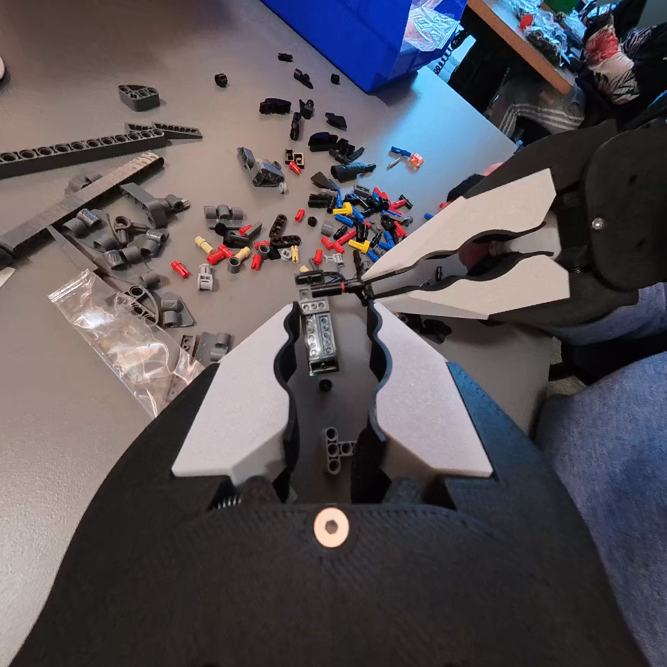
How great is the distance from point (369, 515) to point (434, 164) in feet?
1.279

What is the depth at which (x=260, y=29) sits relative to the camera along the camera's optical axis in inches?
12.21

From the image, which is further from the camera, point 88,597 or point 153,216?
point 153,216

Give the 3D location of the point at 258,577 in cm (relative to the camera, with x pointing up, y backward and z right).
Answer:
(-3.8, -4.3, -1.2)

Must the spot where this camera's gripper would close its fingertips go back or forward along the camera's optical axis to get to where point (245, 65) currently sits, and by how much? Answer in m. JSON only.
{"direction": "forward", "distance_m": 0.122}

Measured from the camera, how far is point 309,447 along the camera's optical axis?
153mm

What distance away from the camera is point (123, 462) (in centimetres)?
6.4

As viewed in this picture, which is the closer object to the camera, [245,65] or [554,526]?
[554,526]

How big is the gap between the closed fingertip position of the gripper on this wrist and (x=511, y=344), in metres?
0.195

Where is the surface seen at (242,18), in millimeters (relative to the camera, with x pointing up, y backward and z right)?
(343, -305, -99)

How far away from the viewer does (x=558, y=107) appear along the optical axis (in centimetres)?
138.3

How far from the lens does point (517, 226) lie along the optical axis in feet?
0.451

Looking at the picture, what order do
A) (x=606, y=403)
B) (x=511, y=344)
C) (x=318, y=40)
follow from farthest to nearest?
(x=318, y=40)
(x=511, y=344)
(x=606, y=403)

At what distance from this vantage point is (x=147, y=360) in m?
0.138

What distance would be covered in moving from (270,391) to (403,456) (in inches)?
1.59

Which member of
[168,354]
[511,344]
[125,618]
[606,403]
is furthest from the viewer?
[511,344]

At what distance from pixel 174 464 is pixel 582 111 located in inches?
84.13

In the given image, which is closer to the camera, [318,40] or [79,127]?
[79,127]

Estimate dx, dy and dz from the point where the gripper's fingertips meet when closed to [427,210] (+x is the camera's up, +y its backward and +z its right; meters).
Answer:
(0.113, -0.142, 0.099)

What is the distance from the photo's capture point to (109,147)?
0.172m

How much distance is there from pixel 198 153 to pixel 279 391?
0.212 metres

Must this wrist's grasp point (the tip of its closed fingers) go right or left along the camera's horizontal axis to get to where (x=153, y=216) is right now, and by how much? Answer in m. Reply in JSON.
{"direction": "left", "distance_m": 0.105}

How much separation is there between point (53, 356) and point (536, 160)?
9.51 inches

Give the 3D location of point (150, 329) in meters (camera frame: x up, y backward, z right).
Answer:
(0.002, -0.141, -0.092)

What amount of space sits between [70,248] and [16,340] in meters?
0.049

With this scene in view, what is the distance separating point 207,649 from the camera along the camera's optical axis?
0.037 metres

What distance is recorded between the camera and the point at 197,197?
0.628ft
